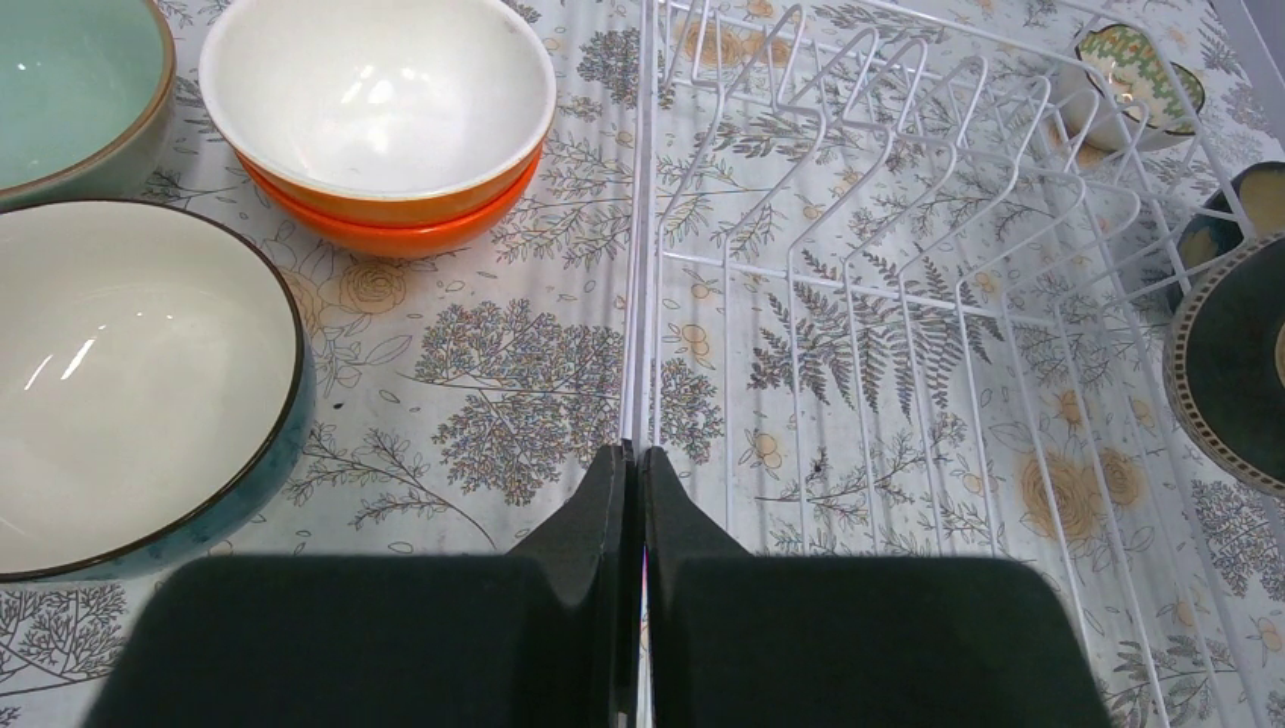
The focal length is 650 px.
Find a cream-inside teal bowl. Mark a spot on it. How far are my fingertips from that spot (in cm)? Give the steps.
Where the fingertips would meet: pixel (636, 453), depth ≈ 14.9 cm
Cream-inside teal bowl: pixel (131, 379), depth ≈ 23.4 cm
Forward = object depth - fingertip depth = 23.4 - 14.9 = 8.5 cm
Right of the fingertips ≈ -18.5 cm
Down from the fingertips ≈ -1.5 cm
Straight-line distance = √(forward² + right² + down²) = √(8.5² + (-18.5)² + (-1.5)²) = 20.4 cm
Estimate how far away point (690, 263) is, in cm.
32.0
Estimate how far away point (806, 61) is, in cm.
40.7
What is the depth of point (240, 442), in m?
0.236
